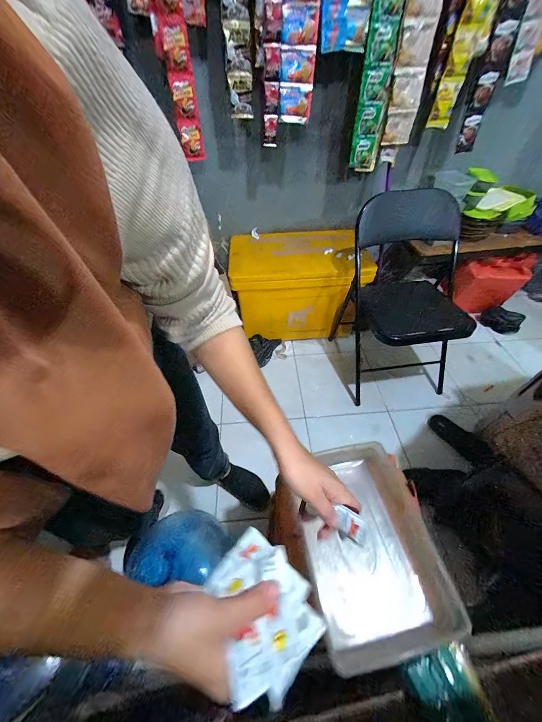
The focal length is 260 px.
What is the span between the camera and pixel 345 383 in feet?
4.56

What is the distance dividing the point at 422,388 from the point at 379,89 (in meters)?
1.29

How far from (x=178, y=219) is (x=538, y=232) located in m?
1.92

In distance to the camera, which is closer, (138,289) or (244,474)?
(138,289)

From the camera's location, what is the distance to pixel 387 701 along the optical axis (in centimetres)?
40.4

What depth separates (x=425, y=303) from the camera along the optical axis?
4.136ft

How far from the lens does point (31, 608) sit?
206 millimetres

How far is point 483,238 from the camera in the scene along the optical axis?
4.468 ft

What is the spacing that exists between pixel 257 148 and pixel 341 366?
113.1 cm

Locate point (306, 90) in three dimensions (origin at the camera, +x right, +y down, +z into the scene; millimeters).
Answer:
(129, -992, 958)

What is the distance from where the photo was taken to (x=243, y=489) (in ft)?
3.45

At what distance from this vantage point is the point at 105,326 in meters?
0.19

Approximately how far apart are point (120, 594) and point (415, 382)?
1.46 m

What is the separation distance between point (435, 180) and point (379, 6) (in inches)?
26.77

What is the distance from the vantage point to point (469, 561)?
0.86 meters

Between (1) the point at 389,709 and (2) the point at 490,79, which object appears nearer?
(1) the point at 389,709

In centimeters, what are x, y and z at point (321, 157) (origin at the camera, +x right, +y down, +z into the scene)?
(27.0, -108.7, 139.2)

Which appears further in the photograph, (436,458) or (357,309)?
(357,309)

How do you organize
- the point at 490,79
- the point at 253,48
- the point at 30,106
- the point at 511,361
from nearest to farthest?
the point at 30,106
the point at 253,48
the point at 490,79
the point at 511,361

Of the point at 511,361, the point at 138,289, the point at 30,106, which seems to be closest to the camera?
the point at 30,106

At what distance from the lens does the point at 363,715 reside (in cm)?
39.8

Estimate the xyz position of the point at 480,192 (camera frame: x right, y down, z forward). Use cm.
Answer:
(101.4, -81.9, 126.5)

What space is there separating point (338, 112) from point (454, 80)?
0.42 meters
